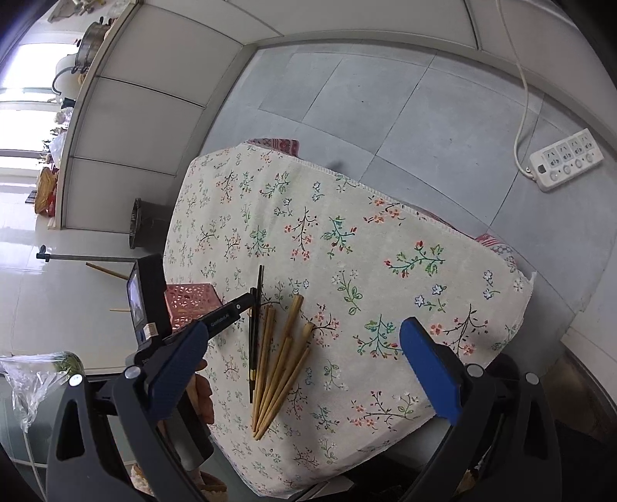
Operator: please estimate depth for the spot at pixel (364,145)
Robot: 0.518 m
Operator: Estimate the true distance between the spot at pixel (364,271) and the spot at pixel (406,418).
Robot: 0.155 m
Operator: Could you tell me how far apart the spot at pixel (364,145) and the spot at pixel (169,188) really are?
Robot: 1.108 m
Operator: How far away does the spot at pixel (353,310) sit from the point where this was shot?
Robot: 0.228 m
